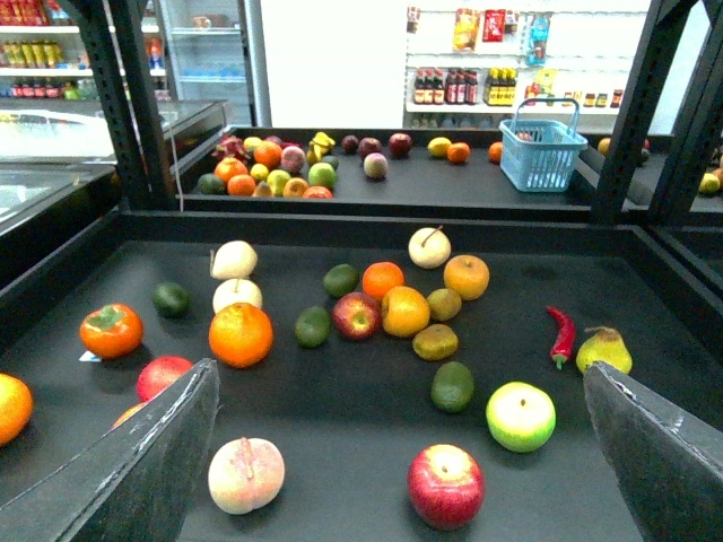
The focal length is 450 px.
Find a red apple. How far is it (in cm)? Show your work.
Position in the image: (446, 484)
Edges: (408, 487), (484, 487)
Size in the image = 484 − 408 = 76 px
True size ≈ 8.1 cm
Distance = focal length × true size / size in the image = 450 × 8.1 / 76 = 48.0 cm
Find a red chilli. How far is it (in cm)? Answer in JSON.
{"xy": [562, 334], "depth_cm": 73.9}
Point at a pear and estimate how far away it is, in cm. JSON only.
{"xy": [604, 349], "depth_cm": 65.9}
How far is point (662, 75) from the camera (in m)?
0.877
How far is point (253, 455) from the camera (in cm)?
50.4
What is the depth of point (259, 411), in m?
0.635
